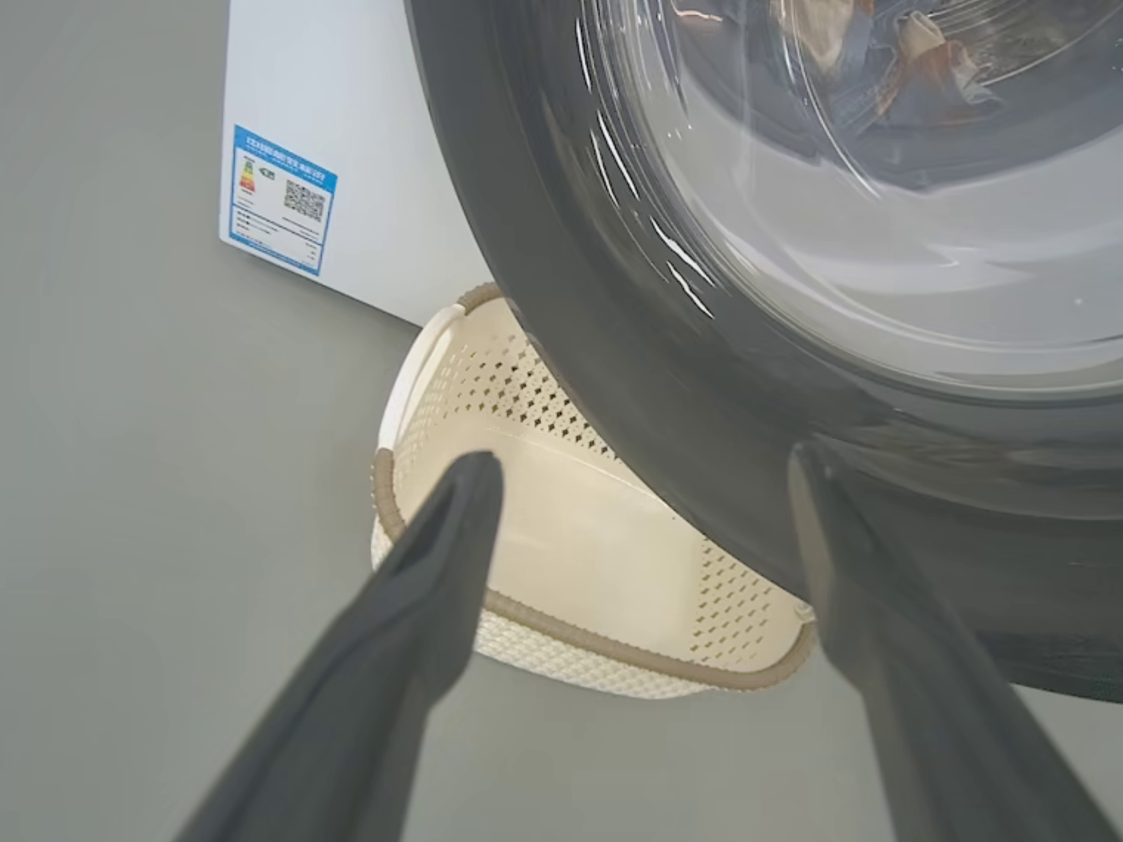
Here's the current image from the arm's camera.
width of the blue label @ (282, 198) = 7 cm
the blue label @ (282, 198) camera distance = 48 cm
